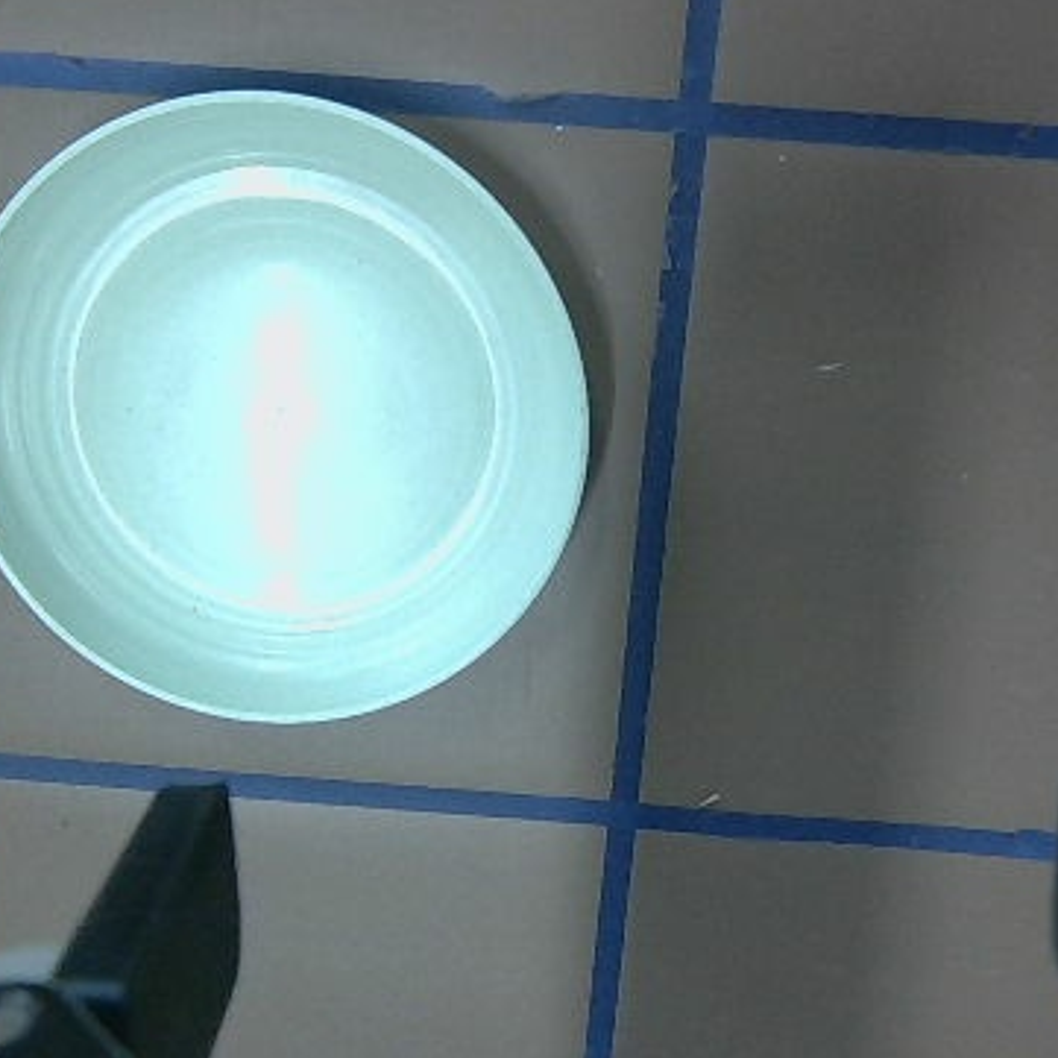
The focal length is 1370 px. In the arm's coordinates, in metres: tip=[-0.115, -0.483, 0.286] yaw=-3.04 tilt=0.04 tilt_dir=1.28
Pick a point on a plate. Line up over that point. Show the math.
Plate: at (271, 388)
Where the gripper would land: (616, 377)
Offset right in the image ≈ -0.108 m
Offset up in the image ≈ -0.001 m
Image right, in the arm's axes = (cos(yaw), sin(yaw)) = (cos(-3.04), sin(-3.04)) = (-0.995, -0.101)
Image up, in the arm's axes = (-sin(yaw), cos(yaw)) = (0.101, -0.995)
Move = offset right · image right + offset up · image up = -0.108 · (-0.995, -0.101) + (-0.001) · (0.101, -0.995) = (0.107, 0.012) m
New position = tip + move = (-0.115, -0.483) + (0.107, 0.012) = (-0.008, -0.471) m
Distance to move = √(0.107² + 0.012²) = 0.108 m
Lined up already (within 0.02 m)? 0.108 ≥ 0.02, so no
